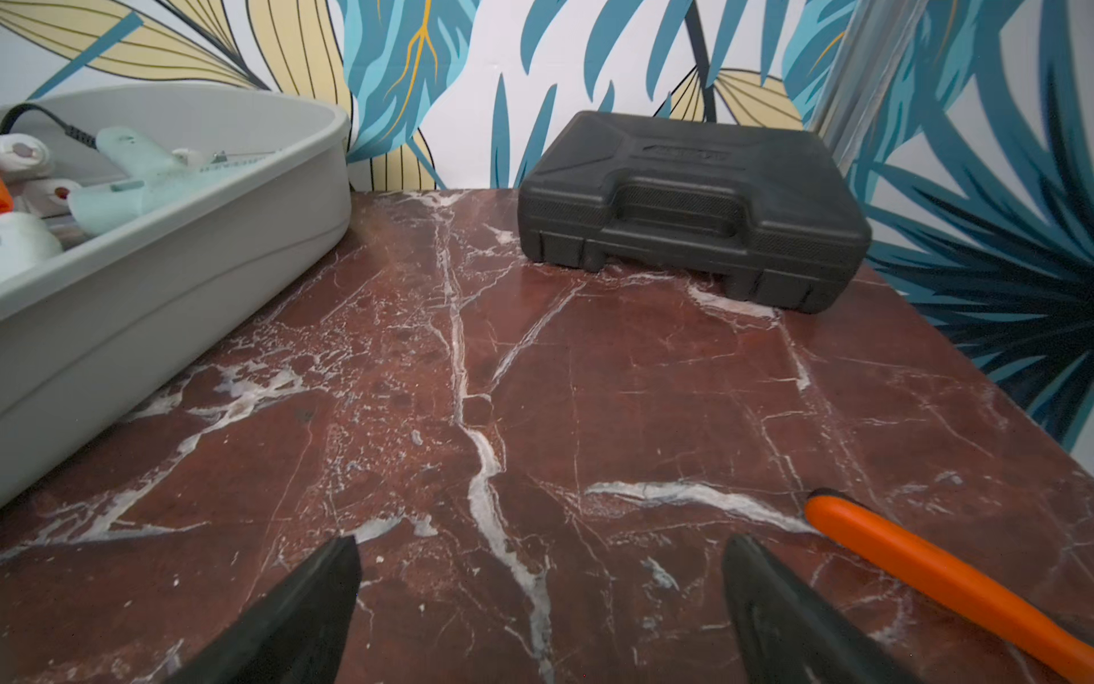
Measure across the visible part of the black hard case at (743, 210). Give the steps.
Actual size ≈ 22.3 cm
Edge pixels: (530, 173), (870, 233)
Size in the image = sqrt((870 - 530)^2 + (233 - 173)^2) = 345 px
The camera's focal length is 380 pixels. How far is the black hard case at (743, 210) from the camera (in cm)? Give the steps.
Depth = focal length * actual size / size in the image = 380 * 22.3 / 345 = 24.6 cm
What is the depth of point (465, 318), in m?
0.279
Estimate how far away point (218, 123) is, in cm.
38.8
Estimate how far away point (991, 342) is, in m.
0.282
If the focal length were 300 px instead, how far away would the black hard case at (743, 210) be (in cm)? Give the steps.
Depth = focal length * actual size / size in the image = 300 * 22.3 / 345 = 19.4 cm
